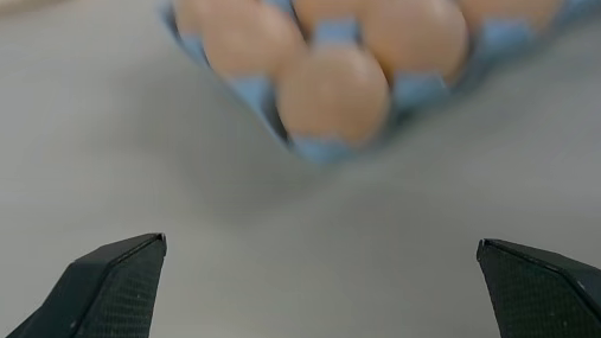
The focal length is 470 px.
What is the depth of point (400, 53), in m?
0.194
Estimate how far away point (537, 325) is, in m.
0.080
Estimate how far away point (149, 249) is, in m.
0.092
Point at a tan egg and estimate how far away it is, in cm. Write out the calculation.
Pixel: (332, 95)
Edges: (277, 95), (388, 95)
Span in pixels = 388 - 277 = 111 px
True span ~ 4.5 cm
Depth = focal length * true span / span in pixels = 470 * 4.5 / 111 = 19.1 cm
